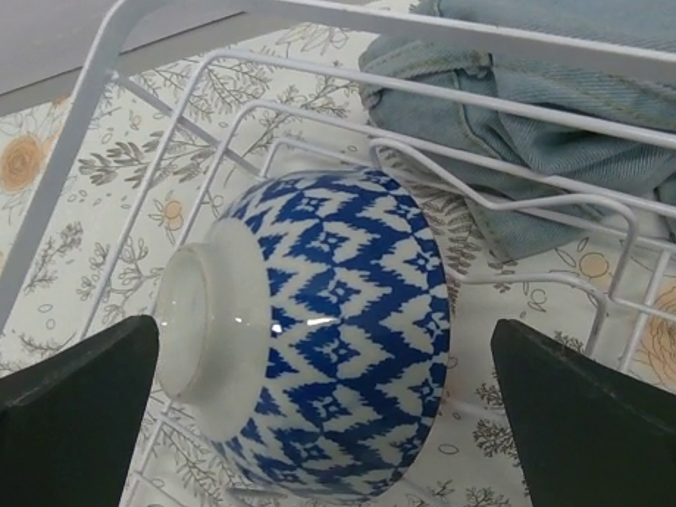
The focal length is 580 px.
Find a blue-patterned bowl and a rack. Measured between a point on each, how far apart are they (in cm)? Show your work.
Blue-patterned bowl: pixel (303, 319), depth ≈ 15.2 cm
Rack: pixel (519, 44), depth ≈ 13.9 cm
Gap across the image ≈ 8.6 cm
Depth gap = 15.2 - 13.9 = 1.3 cm
Total distance = √(gap across the image² + depth gap²) = √(8.6² + 1.3²) = 8.7 cm
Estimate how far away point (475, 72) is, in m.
0.193
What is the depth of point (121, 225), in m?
0.329
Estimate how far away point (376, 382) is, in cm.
15.2
